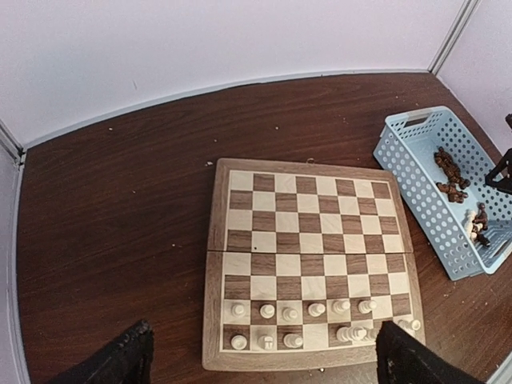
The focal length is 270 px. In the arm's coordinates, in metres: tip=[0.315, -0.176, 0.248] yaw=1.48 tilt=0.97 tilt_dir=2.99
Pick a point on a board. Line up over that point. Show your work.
Board: pixel (305, 235)
Where the gripper would land: (249, 344)
Gap right in the image ≈ 0.068 m
Gap up in the image ≈ 0.138 m
Image right, in the arm's axes = (cos(yaw), sin(yaw)) = (cos(1.48), sin(1.48)) = (0.091, 0.996)
Image up, in the arm's axes = (-sin(yaw), cos(yaw)) = (-0.996, 0.091)
Move = gap right * image right + gap up * image up = 0.068 * (0.091, 0.996) + 0.138 * (-0.996, 0.091) = (-0.131, 0.080) m
Goal = tip + move = (0.315, -0.176) + (-0.131, 0.080) = (0.184, -0.096) m
Length of the move = sqrt((-0.131)^2 + 0.080^2) = 0.153 m
Lined up before the move (within 0.02 m)? 0.153 >= 0.02, so no
